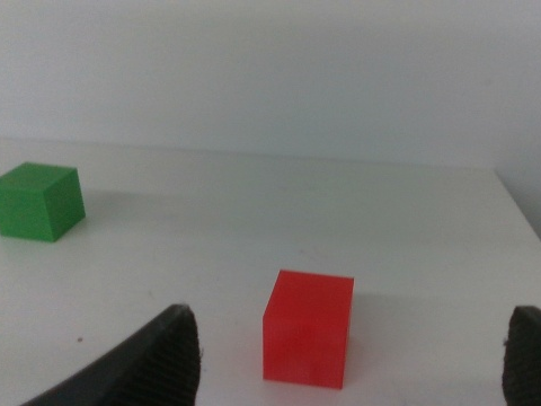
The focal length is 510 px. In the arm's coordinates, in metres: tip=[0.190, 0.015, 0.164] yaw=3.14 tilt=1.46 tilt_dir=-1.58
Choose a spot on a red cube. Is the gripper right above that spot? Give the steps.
Red cube: pixel (309, 327)
Going straight down, the gripper lands: below the picture
Error right in the picture ≈ -0.007 m
Error up in the picture ≈ 0.143 m
Picture right, in the arm's axes = (cos(yaw), sin(yaw)) = (cos(3.14), sin(3.14)) = (-1.000, 0.002)
Picture up, in the arm's axes = (-sin(yaw), cos(yaw)) = (-0.002, -1.000)
Move = error right * picture right + error up * picture up = -0.007 * (-1.000, 0.002) + 0.143 * (-0.002, -1.000) = (0.007, -0.143) m
Target = tip + move = (0.190, 0.015) + (0.007, -0.143) = (0.197, -0.128) m
Distance to move = sqrt(0.007^2 + (-0.143)^2) = 0.143 m
Lined up (within 0.02 m)? 0.143 >= 0.02, so no
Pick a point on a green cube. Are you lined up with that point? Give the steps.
Green cube: pixel (36, 202)
Going straight down, the gripper lands: below the picture
Error right in the picture ≈ -0.240 m
Error up in the picture ≈ 0.291 m
Picture right, in the arm's axes = (cos(yaw), sin(yaw)) = (cos(3.14), sin(3.14)) = (-1.000, 0.002)
Picture up, in the arm's axes = (-sin(yaw), cos(yaw)) = (-0.002, -1.000)
Move = error right * picture right + error up * picture up = -0.240 * (-1.000, 0.002) + 0.291 * (-0.002, -1.000) = (0.239, -0.291) m
Target = tip + move = (0.190, 0.015) + (0.239, -0.291) = (0.429, -0.276) m
Distance to move = sqrt(0.239^2 + (-0.291)^2) = 0.377 m
Lined up (within 0.02 m)? 0.377 >= 0.02, so no
